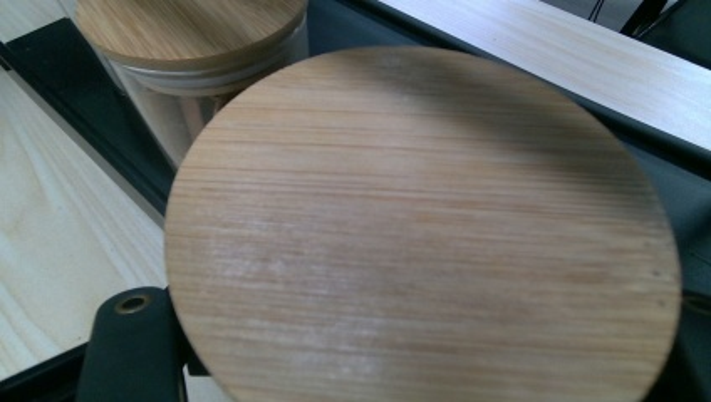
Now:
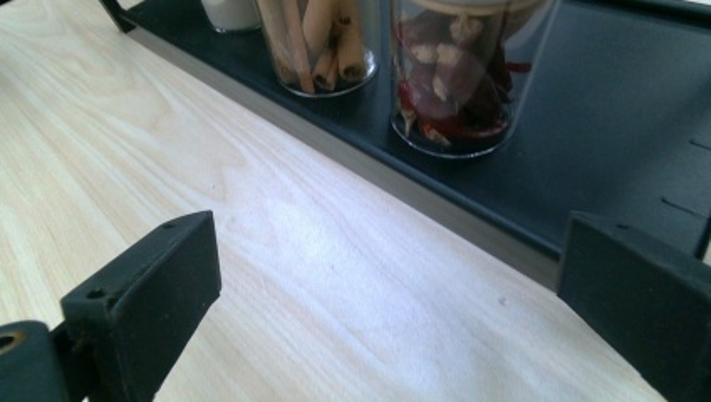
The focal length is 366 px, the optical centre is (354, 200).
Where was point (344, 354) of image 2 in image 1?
out of view
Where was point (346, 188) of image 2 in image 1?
hidden
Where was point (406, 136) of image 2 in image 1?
hidden
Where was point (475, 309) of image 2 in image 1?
out of view
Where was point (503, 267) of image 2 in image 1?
out of view
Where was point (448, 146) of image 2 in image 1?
hidden
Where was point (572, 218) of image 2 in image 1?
on the gripper
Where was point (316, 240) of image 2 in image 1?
out of view
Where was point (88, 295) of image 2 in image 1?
on the gripper
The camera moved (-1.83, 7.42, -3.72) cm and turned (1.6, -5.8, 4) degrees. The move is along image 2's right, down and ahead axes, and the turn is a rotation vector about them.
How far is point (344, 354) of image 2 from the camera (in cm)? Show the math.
Match in image 1: out of view, so can't triangulate
Depth by eye ≈ 14.0 cm
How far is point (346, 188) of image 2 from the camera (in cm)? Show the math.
Match in image 1: hidden, so can't triangulate
Depth by eye ≈ 18.4 cm
